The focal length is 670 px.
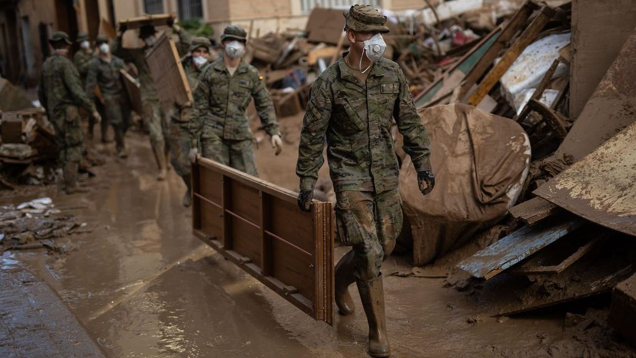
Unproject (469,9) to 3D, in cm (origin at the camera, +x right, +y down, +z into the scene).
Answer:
(309, -345, 1372)

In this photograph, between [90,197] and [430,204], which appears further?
[90,197]

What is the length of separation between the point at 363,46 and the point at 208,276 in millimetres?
2922

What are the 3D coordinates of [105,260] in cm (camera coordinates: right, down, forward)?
(-218, 83, 688)

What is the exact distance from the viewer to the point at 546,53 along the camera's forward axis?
7262 mm

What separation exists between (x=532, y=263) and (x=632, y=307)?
99 cm

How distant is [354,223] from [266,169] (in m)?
6.19

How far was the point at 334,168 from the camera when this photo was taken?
15.0 ft

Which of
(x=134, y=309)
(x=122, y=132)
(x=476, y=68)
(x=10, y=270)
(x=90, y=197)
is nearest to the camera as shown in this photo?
(x=134, y=309)

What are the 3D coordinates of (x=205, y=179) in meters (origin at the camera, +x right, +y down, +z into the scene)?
(-1.07, 0.00, 6.41)

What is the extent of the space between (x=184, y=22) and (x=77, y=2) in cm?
696

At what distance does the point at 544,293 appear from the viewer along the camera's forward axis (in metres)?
4.58

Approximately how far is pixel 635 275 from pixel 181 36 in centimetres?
810

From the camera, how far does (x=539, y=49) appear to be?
741 centimetres

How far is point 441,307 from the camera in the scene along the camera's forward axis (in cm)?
518

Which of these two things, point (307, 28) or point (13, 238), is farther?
point (307, 28)

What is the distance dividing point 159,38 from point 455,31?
243 inches

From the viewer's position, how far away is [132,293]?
5859 millimetres

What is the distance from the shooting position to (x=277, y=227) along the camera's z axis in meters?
5.04

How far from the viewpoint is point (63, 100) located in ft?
31.9

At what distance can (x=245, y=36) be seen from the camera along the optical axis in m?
6.86

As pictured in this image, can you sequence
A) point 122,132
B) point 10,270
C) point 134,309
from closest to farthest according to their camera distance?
1. point 134,309
2. point 10,270
3. point 122,132

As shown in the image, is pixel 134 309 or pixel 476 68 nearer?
pixel 134 309
